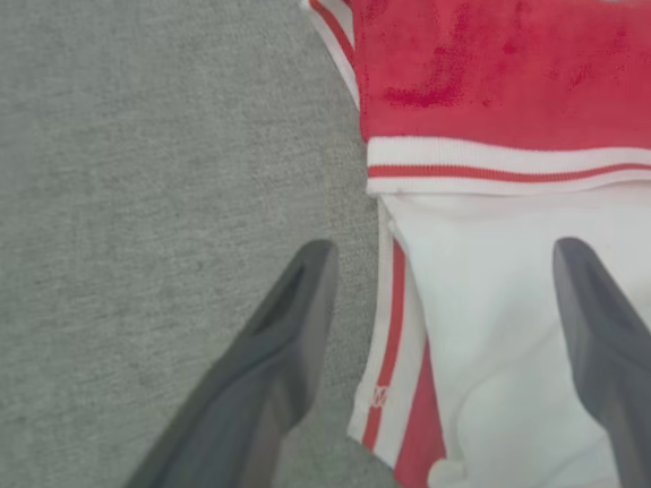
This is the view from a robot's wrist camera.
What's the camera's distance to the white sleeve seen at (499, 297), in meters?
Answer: That's 0.151 meters.
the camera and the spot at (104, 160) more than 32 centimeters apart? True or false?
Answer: False.
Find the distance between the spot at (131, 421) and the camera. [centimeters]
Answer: About 16.6 centimeters from the camera.
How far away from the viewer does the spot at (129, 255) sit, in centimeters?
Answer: Close to 18.0 centimeters.
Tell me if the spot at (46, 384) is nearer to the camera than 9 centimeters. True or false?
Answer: False.
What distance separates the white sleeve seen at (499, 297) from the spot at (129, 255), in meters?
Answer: The distance is about 0.108 meters.
